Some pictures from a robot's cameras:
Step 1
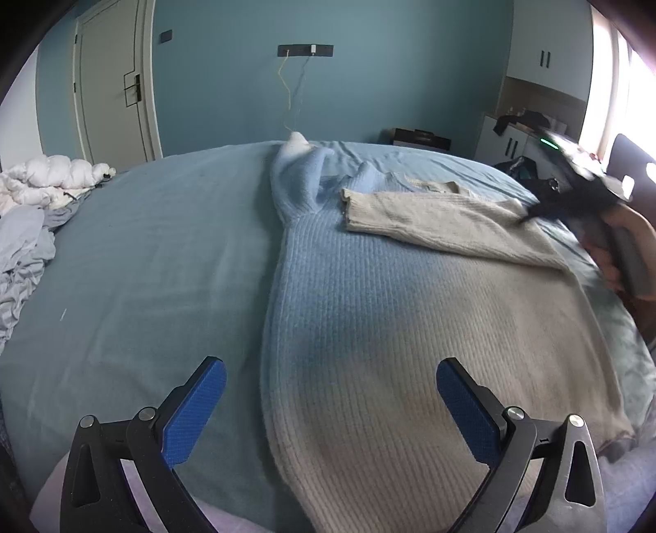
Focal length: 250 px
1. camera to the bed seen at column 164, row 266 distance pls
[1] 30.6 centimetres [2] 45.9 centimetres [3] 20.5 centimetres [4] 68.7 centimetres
1
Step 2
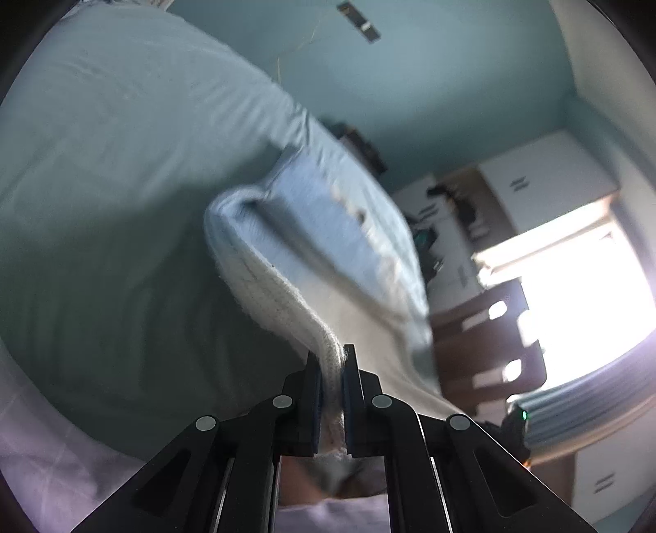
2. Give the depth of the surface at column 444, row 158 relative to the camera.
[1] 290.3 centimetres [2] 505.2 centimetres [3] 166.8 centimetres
3
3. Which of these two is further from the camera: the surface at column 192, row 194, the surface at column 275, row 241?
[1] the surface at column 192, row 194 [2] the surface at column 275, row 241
2
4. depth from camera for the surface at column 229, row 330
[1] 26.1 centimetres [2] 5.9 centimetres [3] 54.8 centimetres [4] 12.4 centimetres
1
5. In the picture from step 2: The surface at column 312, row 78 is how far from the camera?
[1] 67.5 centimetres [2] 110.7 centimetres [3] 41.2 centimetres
2
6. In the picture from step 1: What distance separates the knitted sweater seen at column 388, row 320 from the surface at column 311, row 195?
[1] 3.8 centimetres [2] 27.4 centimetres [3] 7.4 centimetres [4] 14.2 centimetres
2
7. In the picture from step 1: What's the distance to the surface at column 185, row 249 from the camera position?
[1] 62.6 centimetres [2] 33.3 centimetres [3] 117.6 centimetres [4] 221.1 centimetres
2
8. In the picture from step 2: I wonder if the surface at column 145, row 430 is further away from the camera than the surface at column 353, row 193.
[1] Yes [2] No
2
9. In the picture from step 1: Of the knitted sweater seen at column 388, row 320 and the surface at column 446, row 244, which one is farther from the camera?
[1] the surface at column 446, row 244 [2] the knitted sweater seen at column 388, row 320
1
